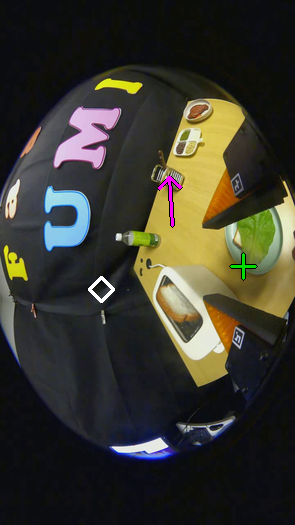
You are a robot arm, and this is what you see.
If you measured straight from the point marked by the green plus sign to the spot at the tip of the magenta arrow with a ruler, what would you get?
I'd say 42.2 centimetres.
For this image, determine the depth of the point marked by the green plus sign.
Roughly 24.2 centimetres.
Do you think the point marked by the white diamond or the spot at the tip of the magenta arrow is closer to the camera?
The spot at the tip of the magenta arrow is closer to the camera.
